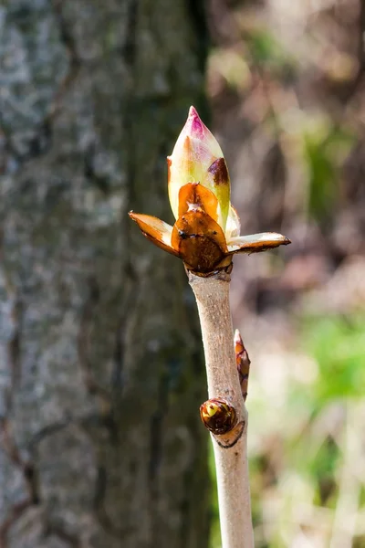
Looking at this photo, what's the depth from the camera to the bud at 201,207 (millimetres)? 158
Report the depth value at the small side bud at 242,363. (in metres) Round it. 0.19
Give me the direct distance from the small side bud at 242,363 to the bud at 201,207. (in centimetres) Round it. 4
